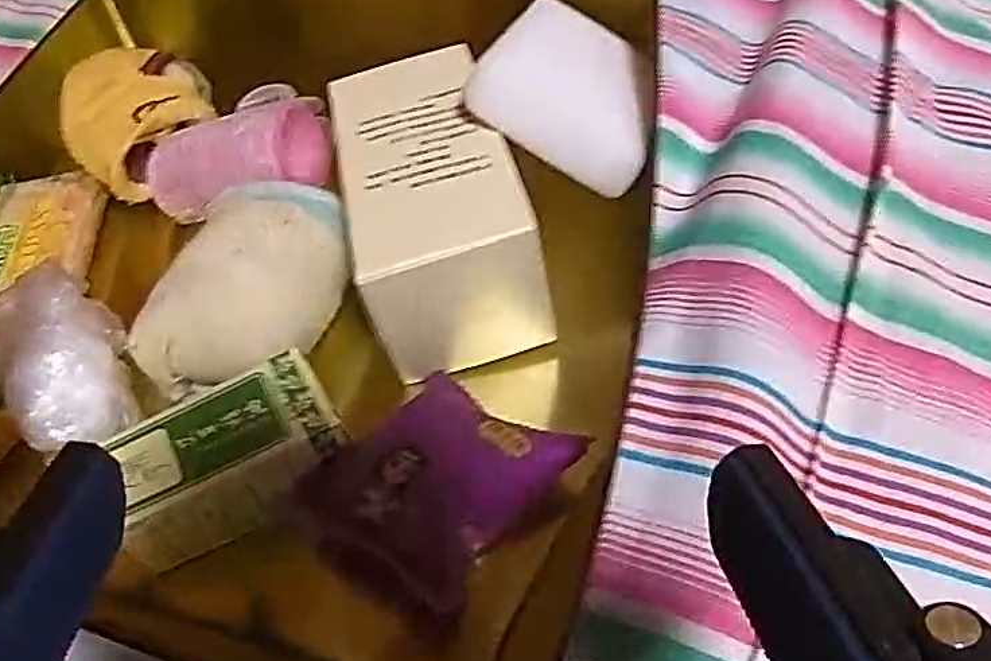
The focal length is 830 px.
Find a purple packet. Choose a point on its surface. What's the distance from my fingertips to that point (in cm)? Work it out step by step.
Where the fingertips would meet: pixel (419, 449), depth ≈ 12.9 cm
Purple packet: pixel (443, 477), depth ≈ 19.5 cm
Ahead = object depth − fingertip depth = 19.5 − 12.9 = 6.6 cm
Right of the fingertips ≈ 0.6 cm
Down from the fingertips ≈ 2.6 cm
Straight-line distance = √(ahead² + right² + down²) = √(6.6² + 0.6² + 2.6²) = 7.1 cm
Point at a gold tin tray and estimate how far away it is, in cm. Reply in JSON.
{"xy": [264, 617], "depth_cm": 21.2}
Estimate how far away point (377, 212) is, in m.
0.233
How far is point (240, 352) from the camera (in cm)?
23.1
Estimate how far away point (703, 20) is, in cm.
35.4
